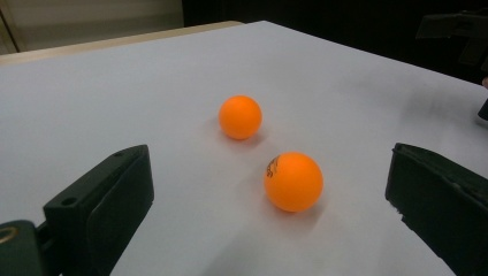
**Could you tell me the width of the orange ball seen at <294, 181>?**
3.8 cm

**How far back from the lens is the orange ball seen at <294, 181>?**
15.4 cm

